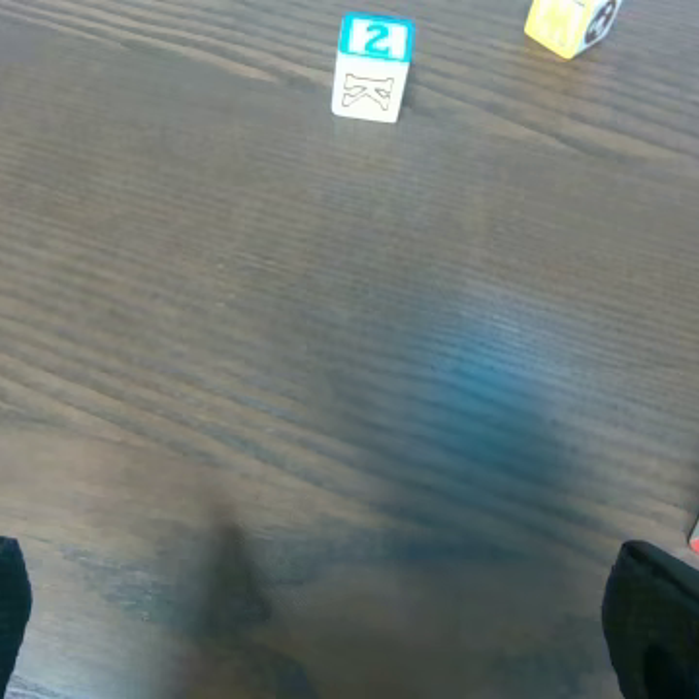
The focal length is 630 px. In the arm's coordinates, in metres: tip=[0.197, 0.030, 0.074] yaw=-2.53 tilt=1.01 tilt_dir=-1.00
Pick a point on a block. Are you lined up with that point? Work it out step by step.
Block: pixel (377, 37)
Going straight down, the gripper lands at: (285, 644)
Error right in the image: about 0.029 m
Error up in the image: about 0.222 m
Image right, in the arm's axes = (cos(yaw), sin(yaw)) = (cos(-2.53), sin(-2.53)) = (-0.819, -0.574)
Image up, in the arm's axes = (-sin(yaw), cos(yaw)) = (0.574, -0.819)
Move = error right * image right + error up * image up = 0.029 * (-0.819, -0.574) + 0.222 * (0.574, -0.819) = (0.104, -0.198) m
Target = tip + move = (0.197, 0.030) + (0.104, -0.198) = (0.301, -0.168) m
Distance to move = sqrt(0.104^2 + (-0.198)^2) = 0.224 m
Lined up (within 0.02 m)? 0.224 >= 0.02, so no
